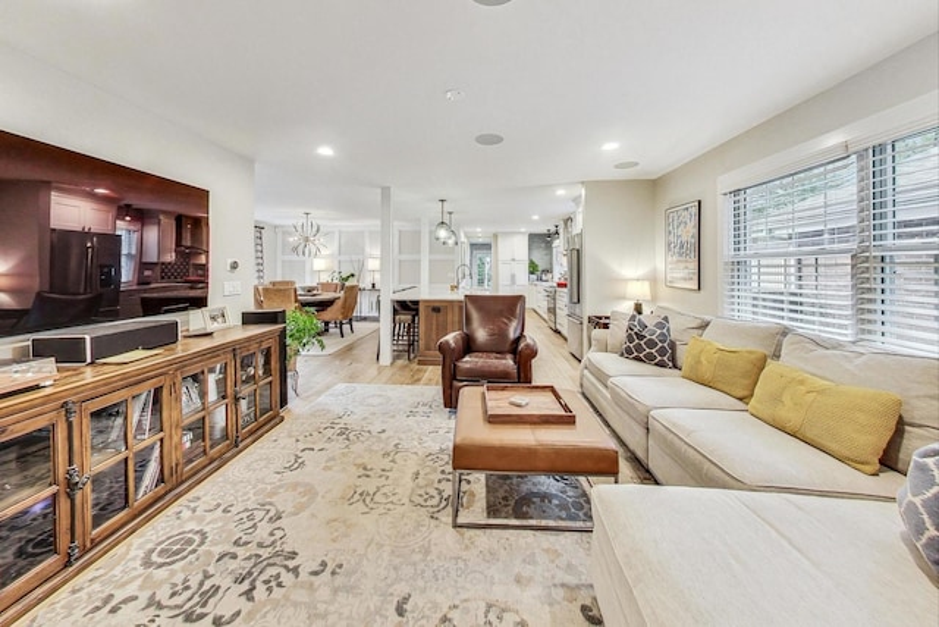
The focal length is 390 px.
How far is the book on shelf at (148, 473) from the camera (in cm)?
205.1
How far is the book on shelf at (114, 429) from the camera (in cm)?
184.1
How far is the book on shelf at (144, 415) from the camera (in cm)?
199.5
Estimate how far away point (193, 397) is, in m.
2.34
